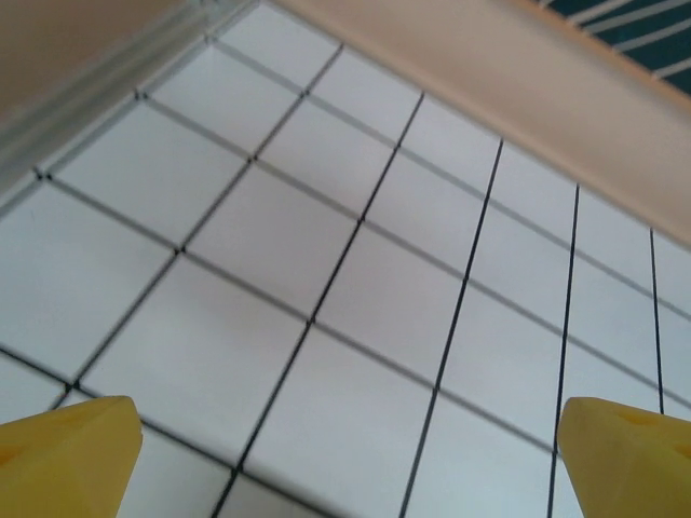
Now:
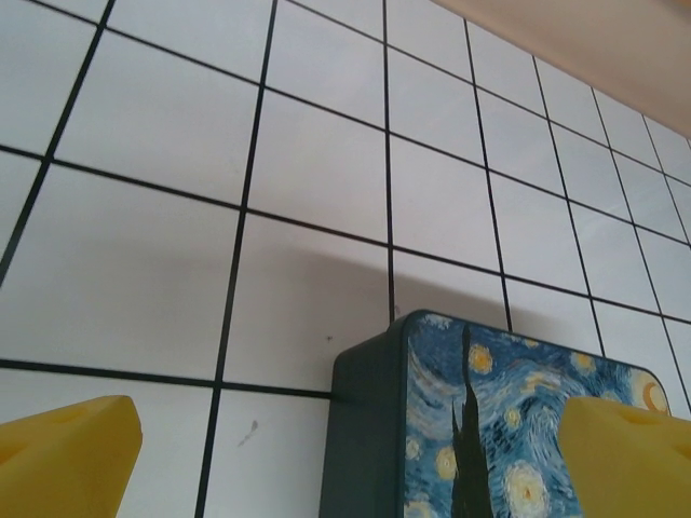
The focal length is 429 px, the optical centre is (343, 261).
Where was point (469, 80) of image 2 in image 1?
out of view
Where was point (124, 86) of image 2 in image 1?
[479, 331]
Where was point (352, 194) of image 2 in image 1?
hidden
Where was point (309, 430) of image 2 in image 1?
out of view
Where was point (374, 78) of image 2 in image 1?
[647, 333]
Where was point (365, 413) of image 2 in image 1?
out of view
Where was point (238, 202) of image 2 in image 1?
[550, 445]
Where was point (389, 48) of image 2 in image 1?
[658, 302]
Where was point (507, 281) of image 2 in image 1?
out of view
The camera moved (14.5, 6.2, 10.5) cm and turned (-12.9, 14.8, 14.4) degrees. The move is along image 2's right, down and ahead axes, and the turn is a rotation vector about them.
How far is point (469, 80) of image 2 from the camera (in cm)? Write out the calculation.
In image 1: out of view, so can't triangulate
Depth ≈ 40.8 cm
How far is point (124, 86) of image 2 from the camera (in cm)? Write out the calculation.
In image 1: (479, 331)
Lens distortion: small
Corrected for the turn = (479, 331) rotated by (12.9, -14.8, -14.4) degrees = (365, 213)
Parallax in x = 365 − 124 = 241 px
Pixels from centre = 365 − 343 = 22 px
Depth = (focal length × move right − pixels from centre × move ahead) ÷ parallax = (429 × 14.5 − 22 × 10.5) ÷ 241 = (6220.5 − 231) ÷ 241 = 5989.5 ÷ 241 = 24.9 cm
